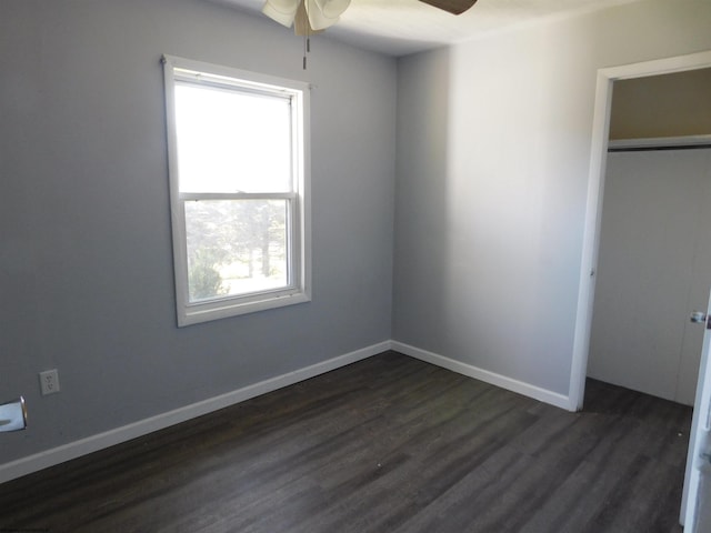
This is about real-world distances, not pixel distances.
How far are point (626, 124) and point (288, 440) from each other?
3191 millimetres

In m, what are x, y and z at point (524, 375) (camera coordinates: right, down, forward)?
(1.19, 0.77, 3.24)

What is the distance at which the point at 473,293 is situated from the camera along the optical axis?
3.49 meters

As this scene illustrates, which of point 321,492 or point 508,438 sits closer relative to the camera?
point 321,492

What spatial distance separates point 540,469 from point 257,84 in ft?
8.97

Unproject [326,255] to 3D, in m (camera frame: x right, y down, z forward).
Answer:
(-0.22, -0.08, 3.46)

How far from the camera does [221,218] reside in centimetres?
289

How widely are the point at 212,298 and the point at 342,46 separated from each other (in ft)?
6.58

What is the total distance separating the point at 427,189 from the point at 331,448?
209 cm

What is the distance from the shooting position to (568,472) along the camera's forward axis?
2346 mm

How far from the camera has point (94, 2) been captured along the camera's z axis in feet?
7.37

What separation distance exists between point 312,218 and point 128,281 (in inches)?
51.5

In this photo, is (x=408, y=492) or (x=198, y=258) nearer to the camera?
(x=408, y=492)

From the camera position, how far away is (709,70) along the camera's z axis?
9.68ft

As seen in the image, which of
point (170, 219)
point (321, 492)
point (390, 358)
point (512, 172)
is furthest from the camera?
point (390, 358)

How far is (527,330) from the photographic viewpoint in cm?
321

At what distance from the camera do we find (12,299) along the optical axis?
2160mm

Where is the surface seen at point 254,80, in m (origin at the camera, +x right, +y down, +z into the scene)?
(-0.62, -1.14, 2.85)

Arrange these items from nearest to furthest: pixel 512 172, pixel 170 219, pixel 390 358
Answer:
1. pixel 170 219
2. pixel 512 172
3. pixel 390 358

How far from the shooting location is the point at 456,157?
11.4ft

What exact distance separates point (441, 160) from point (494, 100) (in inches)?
22.6

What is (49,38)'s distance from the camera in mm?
2141

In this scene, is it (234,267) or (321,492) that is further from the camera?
(234,267)
